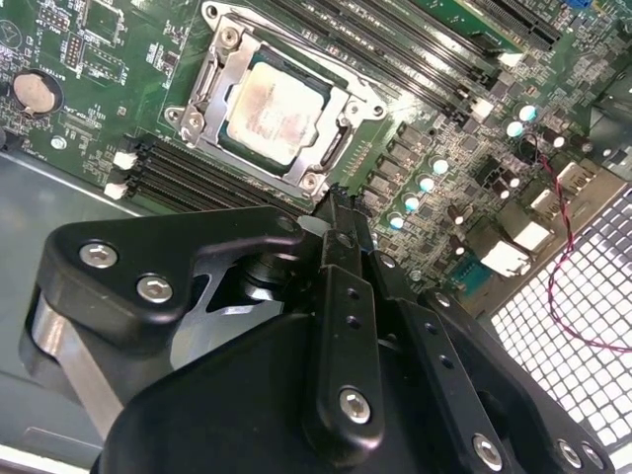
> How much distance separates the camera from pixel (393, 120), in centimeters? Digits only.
20.8
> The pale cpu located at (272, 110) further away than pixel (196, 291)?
yes
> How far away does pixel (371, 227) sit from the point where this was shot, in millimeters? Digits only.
243
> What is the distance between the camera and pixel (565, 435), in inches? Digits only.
3.2
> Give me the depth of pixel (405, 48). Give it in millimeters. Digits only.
188
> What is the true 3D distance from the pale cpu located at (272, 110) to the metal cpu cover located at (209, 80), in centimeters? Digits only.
3.4
